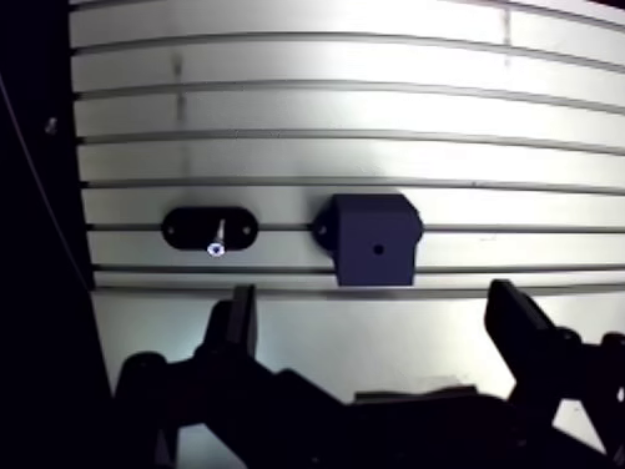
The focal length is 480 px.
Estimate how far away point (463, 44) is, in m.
0.45
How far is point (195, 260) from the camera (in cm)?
52.8
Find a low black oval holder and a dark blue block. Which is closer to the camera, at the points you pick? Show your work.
Low black oval holder: pixel (208, 228), depth ≈ 49.9 cm
Dark blue block: pixel (374, 237), depth ≈ 44.1 cm
Comparison: 44.1 < 49.9
Closer: dark blue block
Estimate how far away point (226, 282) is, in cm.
53.4
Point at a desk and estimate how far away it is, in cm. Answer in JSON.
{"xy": [586, 175], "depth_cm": 48.2}
